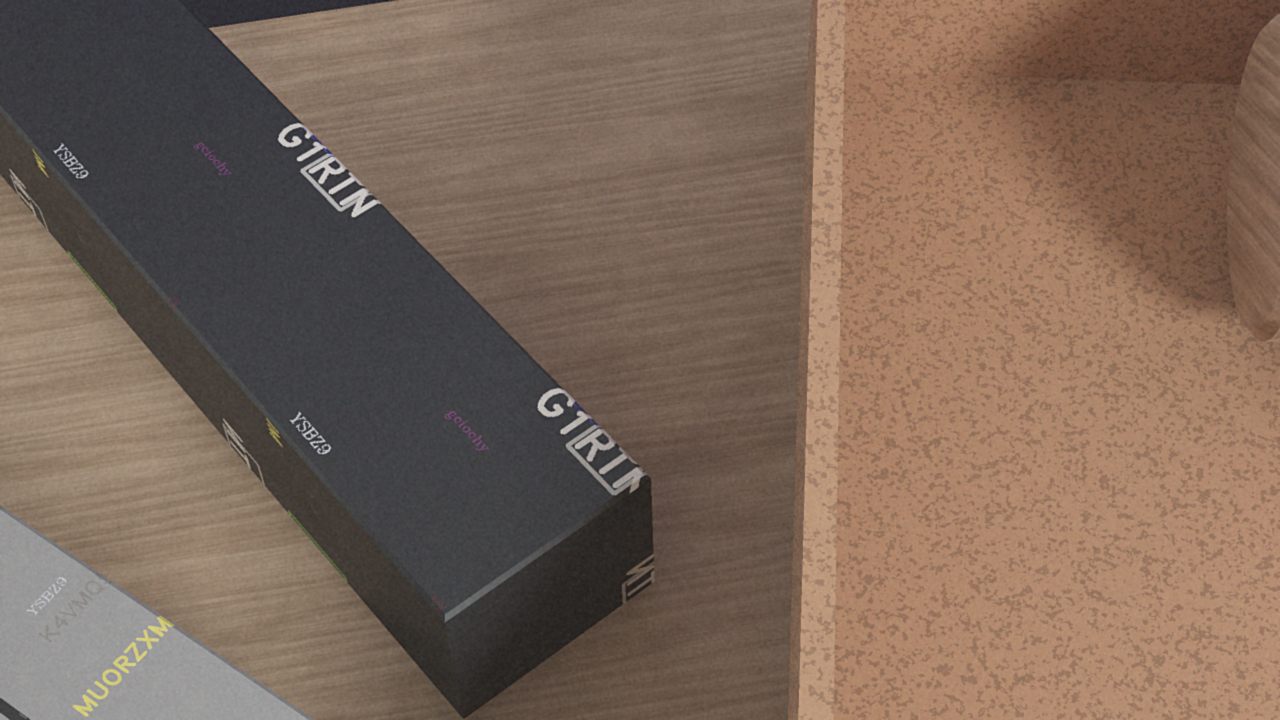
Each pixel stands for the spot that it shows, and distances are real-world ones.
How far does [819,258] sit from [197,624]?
137 mm

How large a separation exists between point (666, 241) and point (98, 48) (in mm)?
122

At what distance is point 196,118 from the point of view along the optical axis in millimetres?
421

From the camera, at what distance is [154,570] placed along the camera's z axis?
40.4 cm

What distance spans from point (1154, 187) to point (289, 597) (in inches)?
7.75

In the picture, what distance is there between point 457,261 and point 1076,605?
0.475 feet

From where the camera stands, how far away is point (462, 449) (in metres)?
0.37

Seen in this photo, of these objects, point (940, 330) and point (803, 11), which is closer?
point (940, 330)

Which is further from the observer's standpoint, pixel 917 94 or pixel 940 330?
pixel 917 94

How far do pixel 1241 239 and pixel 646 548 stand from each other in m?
0.13

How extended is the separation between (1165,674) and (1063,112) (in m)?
0.14

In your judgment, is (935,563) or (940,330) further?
(940,330)

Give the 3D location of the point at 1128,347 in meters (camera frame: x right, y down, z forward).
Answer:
(0.097, -0.002, 0.425)

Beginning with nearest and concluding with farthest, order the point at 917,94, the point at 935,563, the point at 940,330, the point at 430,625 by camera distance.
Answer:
the point at 430,625 → the point at 935,563 → the point at 940,330 → the point at 917,94

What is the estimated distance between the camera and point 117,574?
40.4 centimetres

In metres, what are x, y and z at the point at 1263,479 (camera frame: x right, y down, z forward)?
(0.118, 0.023, 0.407)

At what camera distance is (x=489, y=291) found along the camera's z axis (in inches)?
17.37

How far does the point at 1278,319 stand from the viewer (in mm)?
393

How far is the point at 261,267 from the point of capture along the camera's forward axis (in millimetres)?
399

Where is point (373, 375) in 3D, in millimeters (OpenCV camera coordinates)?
(-48, 3, 384)

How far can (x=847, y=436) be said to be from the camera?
41.5 cm

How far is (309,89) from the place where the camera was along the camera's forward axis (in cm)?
47.6

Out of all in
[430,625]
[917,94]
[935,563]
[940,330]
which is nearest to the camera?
[430,625]
